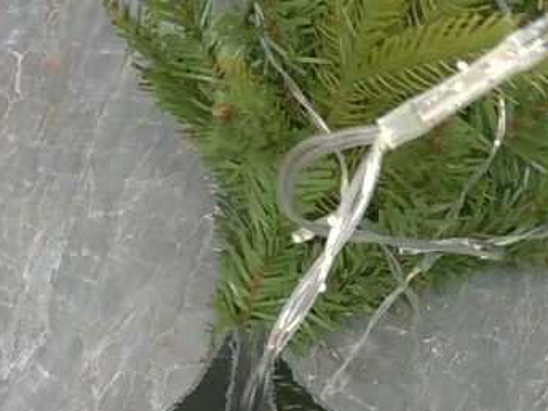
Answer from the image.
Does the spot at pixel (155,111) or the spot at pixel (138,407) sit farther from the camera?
spot at pixel (155,111)

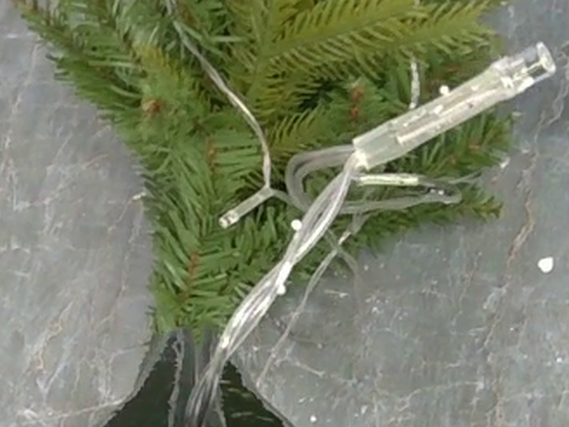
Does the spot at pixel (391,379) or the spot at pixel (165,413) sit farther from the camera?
spot at pixel (391,379)

